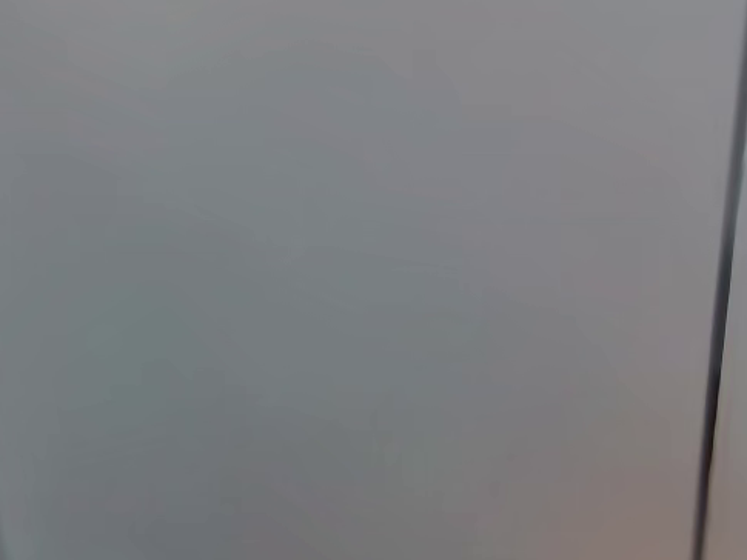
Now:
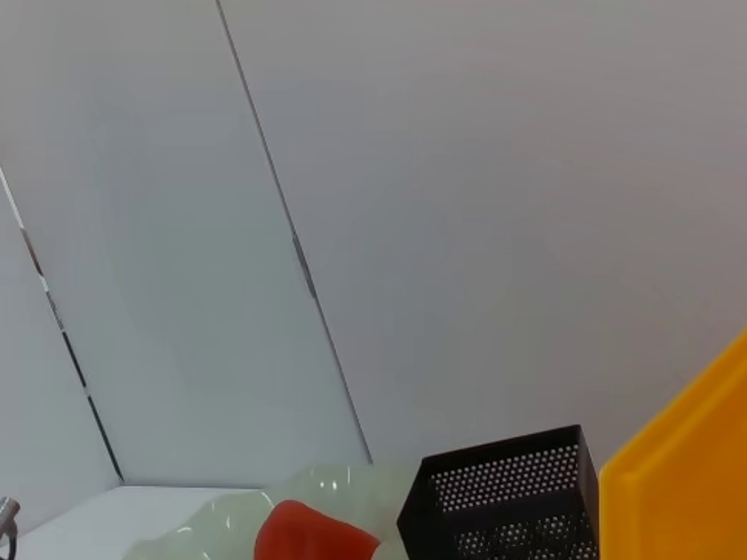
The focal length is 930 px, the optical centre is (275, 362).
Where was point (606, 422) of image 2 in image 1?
out of view
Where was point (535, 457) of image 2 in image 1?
out of view
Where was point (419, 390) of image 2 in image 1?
[74, 542]
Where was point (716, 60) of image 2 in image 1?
[473, 346]
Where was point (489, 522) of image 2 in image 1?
out of view
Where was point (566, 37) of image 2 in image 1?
[308, 239]
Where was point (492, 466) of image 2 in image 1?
out of view
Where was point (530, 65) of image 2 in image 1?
[261, 252]
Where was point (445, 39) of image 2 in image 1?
[168, 173]
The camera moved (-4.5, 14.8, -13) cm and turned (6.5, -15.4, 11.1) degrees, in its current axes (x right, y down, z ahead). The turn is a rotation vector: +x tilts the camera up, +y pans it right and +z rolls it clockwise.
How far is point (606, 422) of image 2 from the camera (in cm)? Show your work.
Match in image 1: out of view, so can't triangulate
Depth by eye ≈ 55.1 cm
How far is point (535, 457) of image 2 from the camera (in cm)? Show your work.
Match in image 1: out of view, so can't triangulate
Depth by eye ≈ 41.0 cm
